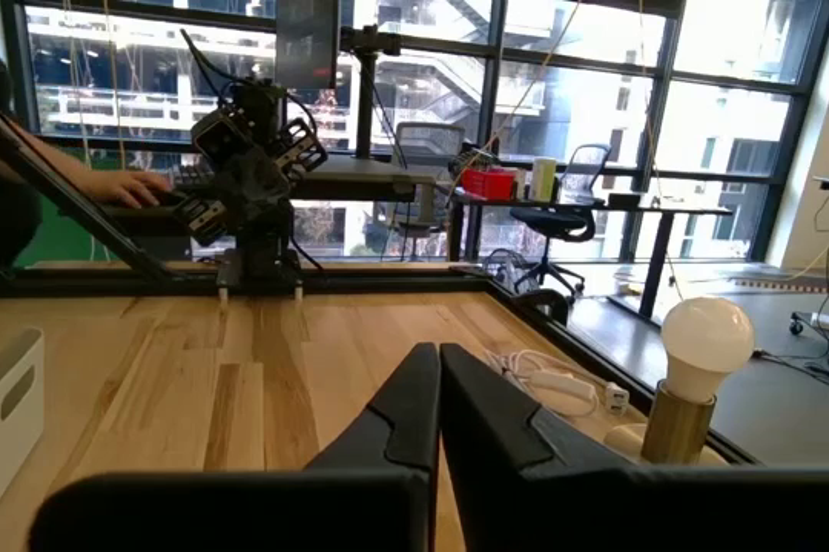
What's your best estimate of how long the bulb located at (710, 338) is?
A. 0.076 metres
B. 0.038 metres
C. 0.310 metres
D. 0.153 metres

A.

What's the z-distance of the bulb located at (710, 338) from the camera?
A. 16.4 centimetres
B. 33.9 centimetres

B.

